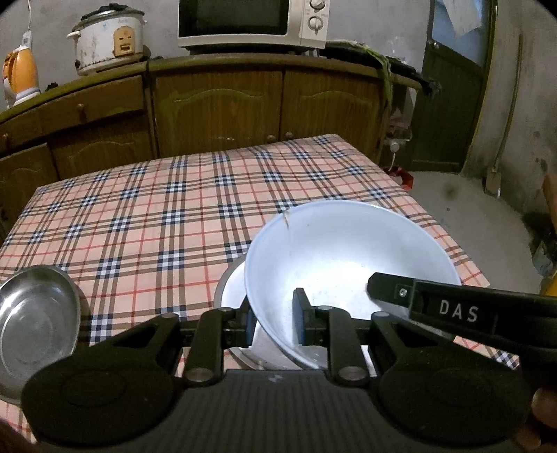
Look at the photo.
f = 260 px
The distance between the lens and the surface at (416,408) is 4.1 cm.
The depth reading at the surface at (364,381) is 5.6 cm.
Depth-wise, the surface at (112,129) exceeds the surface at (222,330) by 52.5 cm.
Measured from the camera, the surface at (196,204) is 45.3 cm away.
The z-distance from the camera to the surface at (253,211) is 44.8 cm.
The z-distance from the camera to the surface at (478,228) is 130.5 cm.
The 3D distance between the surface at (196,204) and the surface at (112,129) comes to 46.8 cm.
